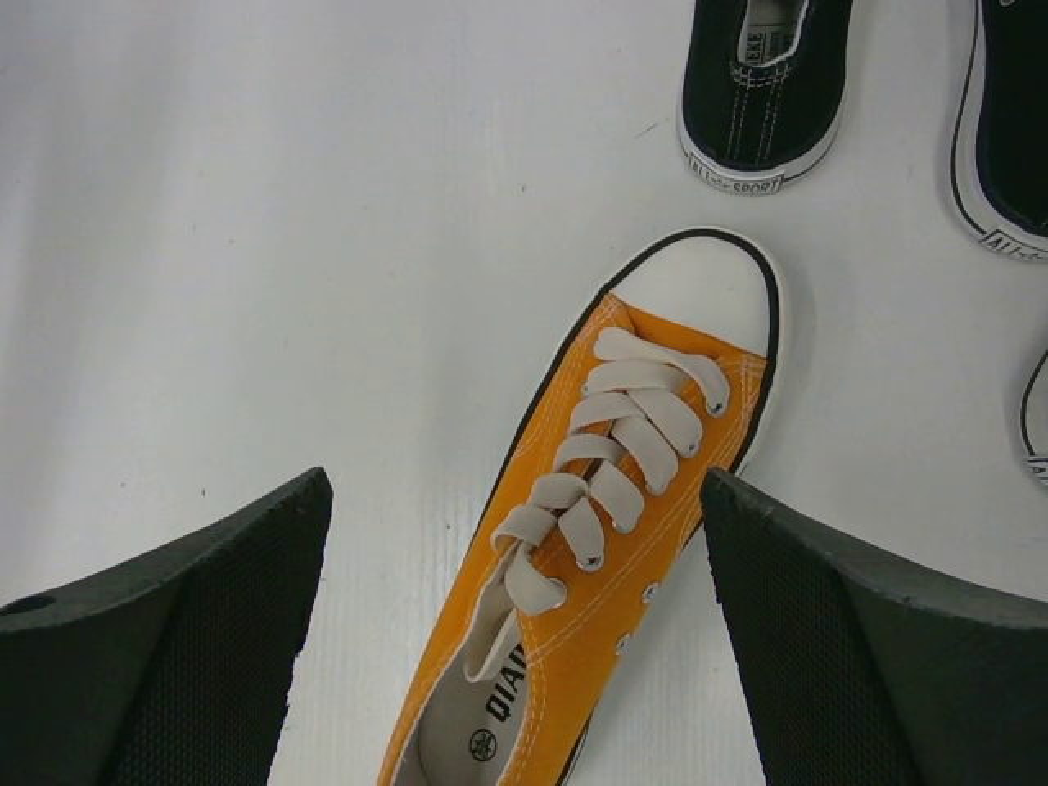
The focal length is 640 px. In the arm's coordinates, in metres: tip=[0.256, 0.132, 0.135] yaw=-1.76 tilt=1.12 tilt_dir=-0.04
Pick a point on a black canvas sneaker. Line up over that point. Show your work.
Black canvas sneaker: at (762, 94)
Spot straight below the gripper: (570, 501)
Offset right in the image ≈ 0.070 m
Offset up in the image ≈ 0.130 m
Image right, in the arm's axes = (cos(yaw), sin(yaw)) = (cos(-1.76), sin(-1.76)) = (-0.188, -0.982)
Image up, in the arm's axes = (-sin(yaw), cos(yaw)) = (0.982, -0.188)
Move = offset right · image right + offset up · image up = 0.070 · (-0.188, -0.982) + 0.130 · (0.982, -0.188) = (0.114, -0.093) m
Goal = tip + move = (0.256, 0.132) + (0.114, -0.093) = (0.370, 0.039) m
Distance to move = √(0.114² + (-0.093)²) = 0.147 m
Lined up to begin with (within 0.02 m)? 0.147 ≥ 0.02, so no
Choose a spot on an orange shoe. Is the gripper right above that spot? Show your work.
Orange shoe: at (657, 392)
Spot straight below the gripper: (570, 501)
Offset right in the image ≈ 0.029 m
Offset up in the image ≈ 0.037 m
Image right, in the arm's axes = (cos(yaw), sin(yaw)) = (cos(-1.76), sin(-1.76)) = (-0.188, -0.982)
Image up, in the arm's axes = (-sin(yaw), cos(yaw)) = (0.982, -0.188)
Move = offset right · image right + offset up · image up = 0.029 · (-0.188, -0.982) + 0.037 · (0.982, -0.188) = (0.031, -0.035) m
Goal = tip + move = (0.256, 0.132) + (0.031, -0.035) = (0.287, 0.097) m
Distance to move = √(0.031² + (-0.035)²) = 0.047 m
Lined up (within 0.02 m)? 0.047 ≥ 0.02, so no
